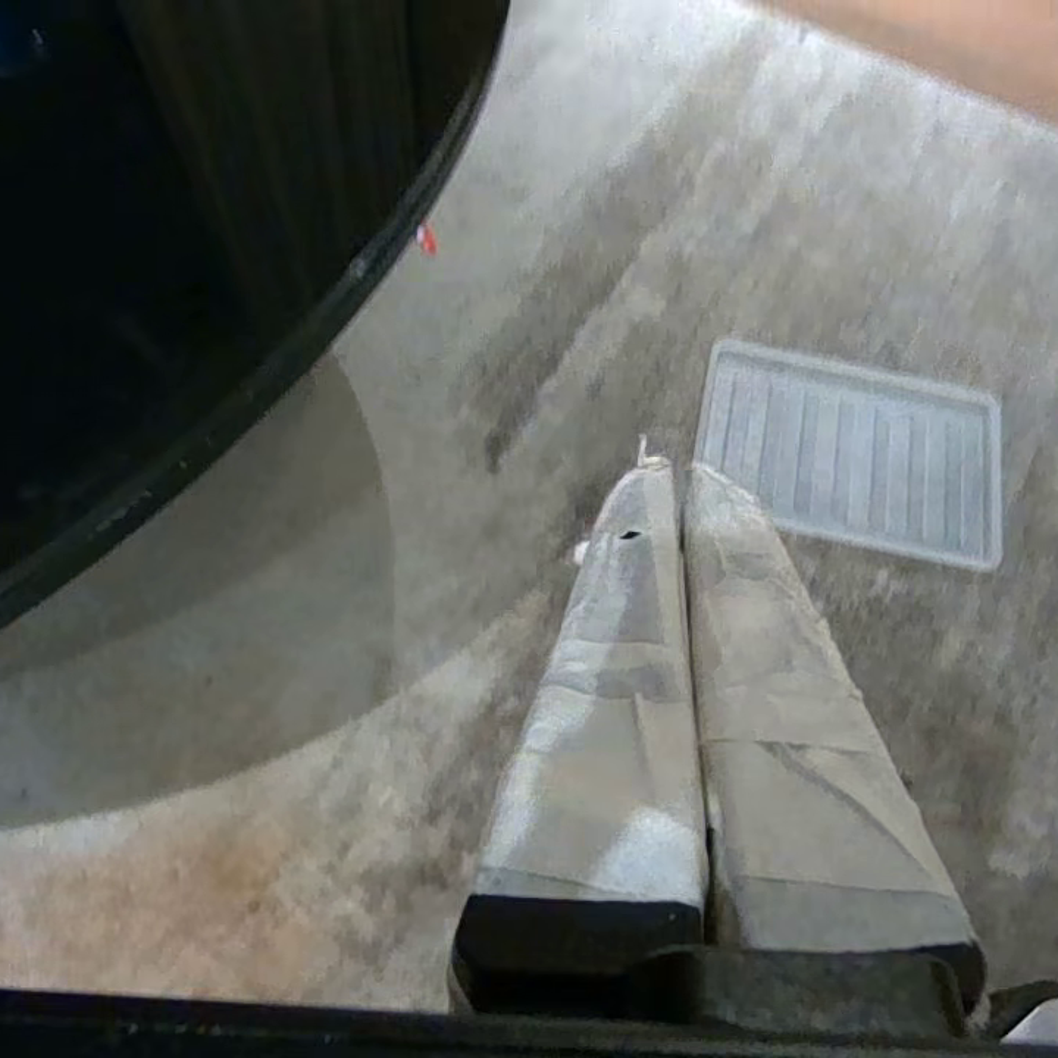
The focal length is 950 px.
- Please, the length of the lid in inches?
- roughly 11.0in
